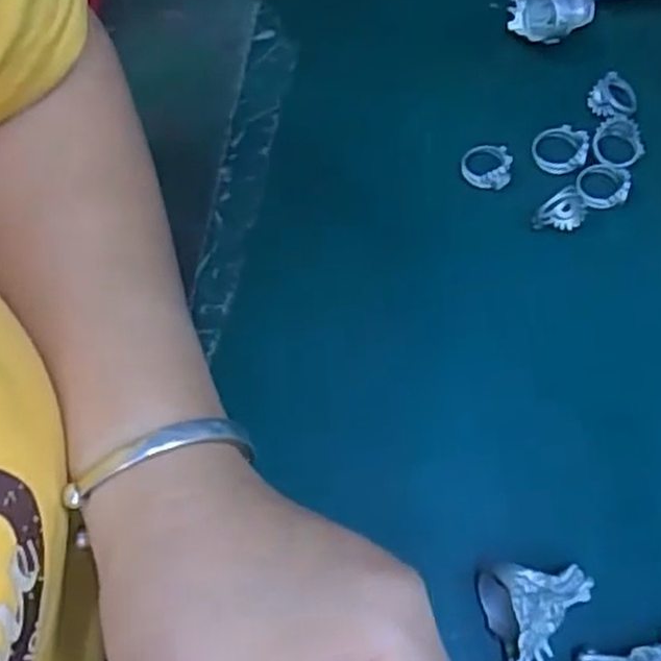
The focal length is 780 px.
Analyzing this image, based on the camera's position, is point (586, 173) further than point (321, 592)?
Yes

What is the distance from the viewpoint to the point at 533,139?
336mm

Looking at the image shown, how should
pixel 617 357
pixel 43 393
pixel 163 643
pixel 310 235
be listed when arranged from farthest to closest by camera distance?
pixel 310 235 → pixel 617 357 → pixel 43 393 → pixel 163 643

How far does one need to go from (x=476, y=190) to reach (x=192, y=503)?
199 millimetres

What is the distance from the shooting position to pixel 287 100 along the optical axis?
14.08 inches

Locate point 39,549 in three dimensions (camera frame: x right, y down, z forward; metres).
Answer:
(-0.069, 0.052, 0.196)

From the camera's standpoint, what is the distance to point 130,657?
180 mm

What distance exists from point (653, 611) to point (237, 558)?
0.16 metres

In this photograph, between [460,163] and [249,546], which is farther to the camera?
[460,163]

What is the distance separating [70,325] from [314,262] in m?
0.13

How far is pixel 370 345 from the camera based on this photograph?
319 millimetres

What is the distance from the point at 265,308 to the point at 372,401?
5.9 centimetres

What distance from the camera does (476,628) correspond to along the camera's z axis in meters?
0.27

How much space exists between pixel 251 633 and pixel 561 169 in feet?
0.78

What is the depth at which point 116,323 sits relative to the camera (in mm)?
223

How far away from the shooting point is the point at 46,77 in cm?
23.3

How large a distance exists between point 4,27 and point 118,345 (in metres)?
0.09

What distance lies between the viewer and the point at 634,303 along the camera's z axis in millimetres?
308

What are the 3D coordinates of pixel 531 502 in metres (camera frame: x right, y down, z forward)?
(0.073, 0.062, 0.283)

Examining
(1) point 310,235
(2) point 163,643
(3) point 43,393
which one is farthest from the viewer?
(1) point 310,235

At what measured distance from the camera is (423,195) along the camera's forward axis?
336mm

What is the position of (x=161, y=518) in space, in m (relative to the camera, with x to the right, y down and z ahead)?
(-0.040, 0.044, 0.190)
